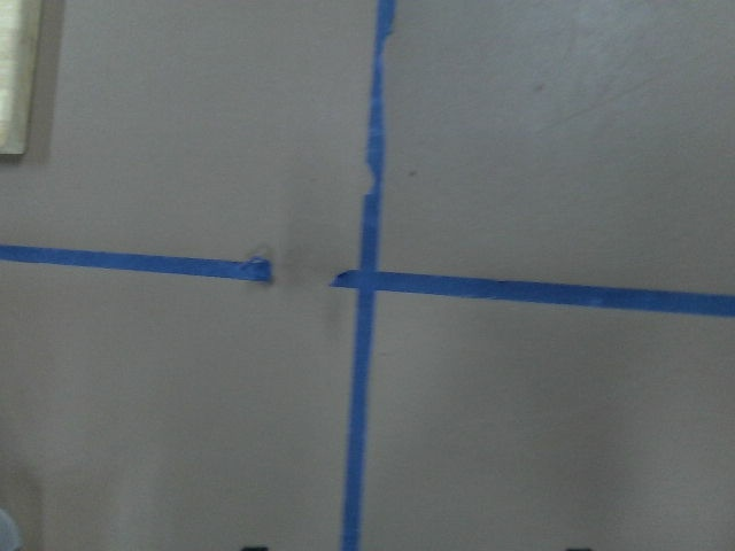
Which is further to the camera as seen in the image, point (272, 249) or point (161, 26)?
point (161, 26)

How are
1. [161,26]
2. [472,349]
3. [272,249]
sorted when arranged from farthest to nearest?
[161,26] → [272,249] → [472,349]

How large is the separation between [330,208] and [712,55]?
196 mm

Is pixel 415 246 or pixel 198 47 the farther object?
pixel 198 47

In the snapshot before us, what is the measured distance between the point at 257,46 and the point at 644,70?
0.202 meters

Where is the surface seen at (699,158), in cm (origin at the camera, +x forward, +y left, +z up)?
(24.3, -15.2, 5.3)

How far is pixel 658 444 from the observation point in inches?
9.55

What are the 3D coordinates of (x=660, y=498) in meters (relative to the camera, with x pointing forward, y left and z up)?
(0.241, -0.133, -0.103)

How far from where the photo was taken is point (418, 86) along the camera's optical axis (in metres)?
0.277

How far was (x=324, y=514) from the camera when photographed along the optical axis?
28.0 centimetres

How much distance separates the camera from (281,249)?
29.2cm

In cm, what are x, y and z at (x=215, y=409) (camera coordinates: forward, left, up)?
(29.9, 8.6, -7.6)

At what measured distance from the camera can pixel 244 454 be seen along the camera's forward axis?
0.963 feet

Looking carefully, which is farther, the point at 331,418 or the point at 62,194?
the point at 62,194

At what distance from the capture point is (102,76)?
0.325 m

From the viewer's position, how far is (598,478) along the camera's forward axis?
0.814ft

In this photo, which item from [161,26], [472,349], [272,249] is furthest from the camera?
[161,26]

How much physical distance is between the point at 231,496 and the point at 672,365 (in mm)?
236

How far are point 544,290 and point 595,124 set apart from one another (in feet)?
0.274

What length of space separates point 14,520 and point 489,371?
309 mm

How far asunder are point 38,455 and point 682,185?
15.37 inches

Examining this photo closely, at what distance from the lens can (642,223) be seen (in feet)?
0.814

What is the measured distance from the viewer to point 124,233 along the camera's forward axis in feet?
1.043
